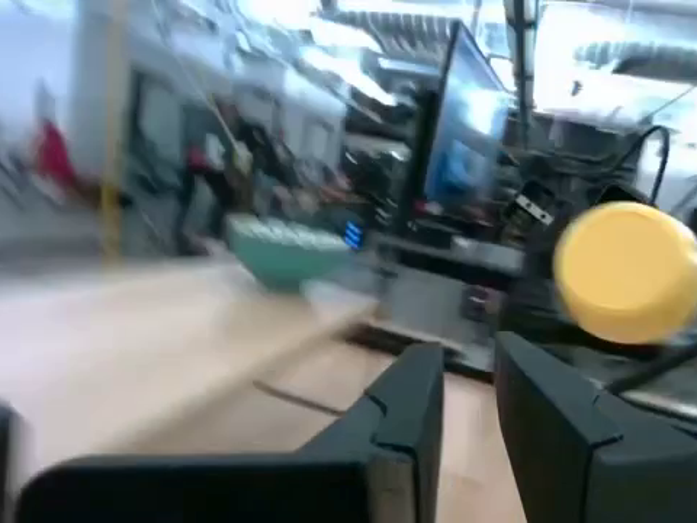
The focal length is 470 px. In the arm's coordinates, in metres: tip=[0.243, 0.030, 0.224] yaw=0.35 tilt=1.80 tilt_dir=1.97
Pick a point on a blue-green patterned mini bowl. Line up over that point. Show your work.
Blue-green patterned mini bowl: pixel (291, 253)
Spot straight below the gripper: below the image
Error right in the image: about -0.131 m
Error up in the image: about 0.344 m
Image right, in the arm's axes = (cos(yaw), sin(yaw)) = (cos(0.35), sin(0.35)) = (0.939, 0.343)
Image up, in the arm's axes = (-sin(yaw), cos(yaw)) = (-0.343, 0.939)
Move = error right * image right + error up * image up = -0.131 * (0.939, 0.343) + 0.344 * (-0.343, 0.939) = (-0.241, 0.278) m
Goal = tip + move = (0.243, 0.030) + (-0.241, 0.278) = (0.002, 0.308) m
Distance to move = sqrt((-0.241)^2 + 0.278^2) = 0.368 m
Lined up already (within 0.02 m)? 0.368 >= 0.02, so no
